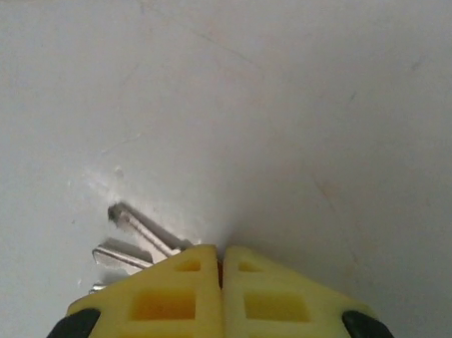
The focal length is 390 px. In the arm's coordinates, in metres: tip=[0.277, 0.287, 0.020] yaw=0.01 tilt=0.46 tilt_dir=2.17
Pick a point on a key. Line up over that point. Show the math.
Key: at (143, 231)
Where the gripper would land: (225, 259)
Error right in the picture: about -0.023 m
Error up in the picture: about 0.005 m
Picture right, in the arm's axes = (cos(yaw), sin(yaw)) = (cos(0.01), sin(0.01)) = (1.000, 0.010)
Picture up, in the arm's axes = (-sin(yaw), cos(yaw)) = (-0.010, 1.000)
Move = error right * picture right + error up * picture up = -0.023 * (1.000, 0.010) + 0.005 * (-0.010, 1.000) = (-0.023, 0.005) m
Goal = tip + move = (0.277, 0.287) + (-0.023, 0.005) = (0.254, 0.292) m
Distance to move = sqrt((-0.023)^2 + 0.005^2) = 0.024 m
Lined up already (within 0.02 m)? 0.024 >= 0.02, so no
